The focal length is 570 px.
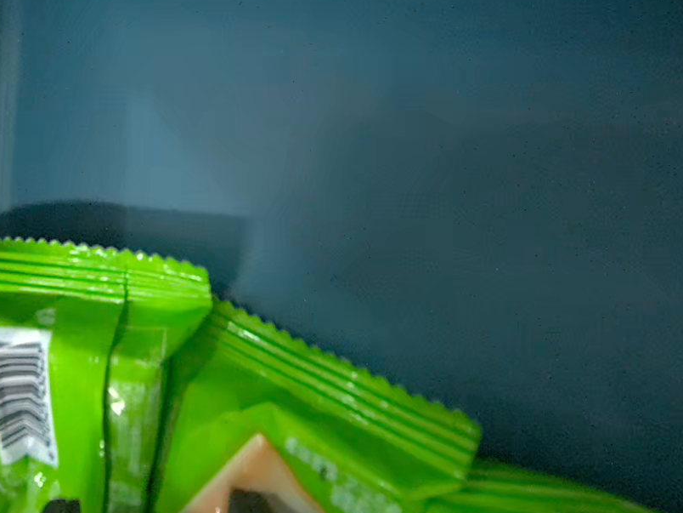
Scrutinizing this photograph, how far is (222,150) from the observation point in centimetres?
11.1

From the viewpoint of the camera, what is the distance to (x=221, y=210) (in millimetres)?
112

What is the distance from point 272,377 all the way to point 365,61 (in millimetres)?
55

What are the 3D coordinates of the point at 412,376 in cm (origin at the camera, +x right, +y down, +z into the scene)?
(1.1, 2.0, 11.5)

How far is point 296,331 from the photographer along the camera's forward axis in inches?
4.52

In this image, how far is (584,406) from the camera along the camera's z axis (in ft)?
0.38

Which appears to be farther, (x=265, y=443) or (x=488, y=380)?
(x=488, y=380)

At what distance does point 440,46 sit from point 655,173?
0.04 meters

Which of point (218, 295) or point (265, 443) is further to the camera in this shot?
point (218, 295)

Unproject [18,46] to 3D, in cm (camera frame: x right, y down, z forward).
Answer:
(-6.9, -4.3, 10.8)

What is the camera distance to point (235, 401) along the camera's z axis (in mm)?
95

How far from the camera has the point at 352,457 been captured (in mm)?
95

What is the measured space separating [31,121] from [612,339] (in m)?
0.11

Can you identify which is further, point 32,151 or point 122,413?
point 32,151

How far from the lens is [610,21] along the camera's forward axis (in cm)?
10.7

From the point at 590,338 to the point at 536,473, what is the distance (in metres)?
0.02

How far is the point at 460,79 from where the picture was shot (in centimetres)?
10.9

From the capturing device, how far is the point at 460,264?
113 mm

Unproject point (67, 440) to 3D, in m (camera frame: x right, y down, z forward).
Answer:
(-0.045, 0.030, 0.090)

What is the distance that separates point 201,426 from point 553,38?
8.2cm

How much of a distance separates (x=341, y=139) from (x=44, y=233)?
0.07m
